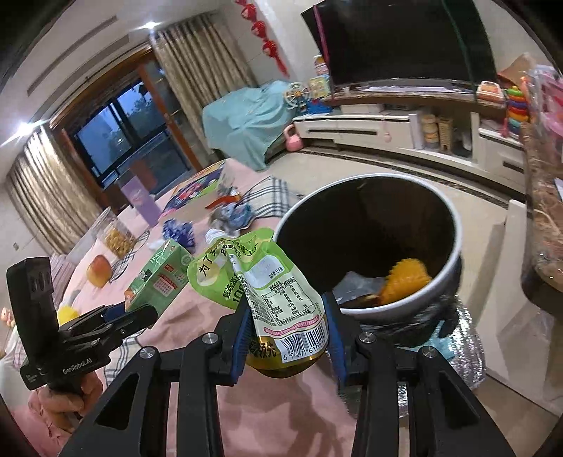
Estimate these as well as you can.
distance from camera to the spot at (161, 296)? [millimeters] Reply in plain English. Along the camera's viewing axis, the spot at (161, 296) is 175 millimeters out.
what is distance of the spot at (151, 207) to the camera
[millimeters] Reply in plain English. Measured from the camera, the spot at (151, 207) is 556 millimeters away.
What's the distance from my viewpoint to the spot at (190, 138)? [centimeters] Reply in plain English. The camera is separated from the spot at (190, 138) by 234.7 centimeters.
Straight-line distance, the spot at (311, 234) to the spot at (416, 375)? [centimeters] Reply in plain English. Straight-line distance, the spot at (311, 234) to the spot at (416, 375): 23.3 centimeters.
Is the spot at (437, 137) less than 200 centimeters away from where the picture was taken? Yep.
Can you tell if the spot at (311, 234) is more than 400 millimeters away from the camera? Nope.
